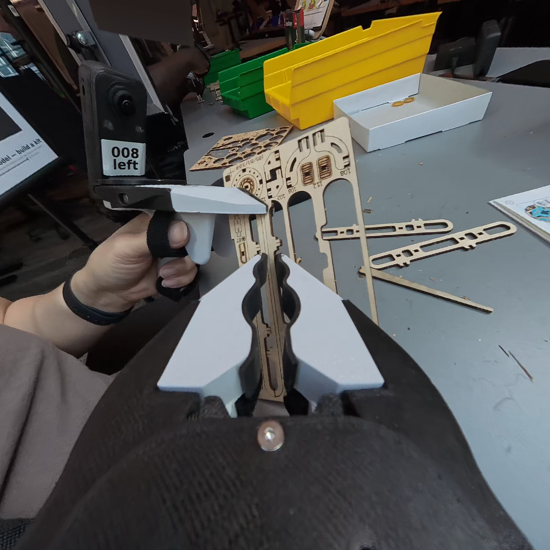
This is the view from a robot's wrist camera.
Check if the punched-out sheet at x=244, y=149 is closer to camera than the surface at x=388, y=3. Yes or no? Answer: Yes
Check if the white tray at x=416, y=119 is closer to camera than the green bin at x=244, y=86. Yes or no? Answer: Yes
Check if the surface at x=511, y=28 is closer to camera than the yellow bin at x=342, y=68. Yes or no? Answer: No
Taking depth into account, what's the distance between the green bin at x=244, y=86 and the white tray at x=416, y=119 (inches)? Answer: ~18.6 inches
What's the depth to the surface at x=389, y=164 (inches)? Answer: ~12.6 inches
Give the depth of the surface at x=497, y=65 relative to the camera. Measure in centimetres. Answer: ~45.8 centimetres
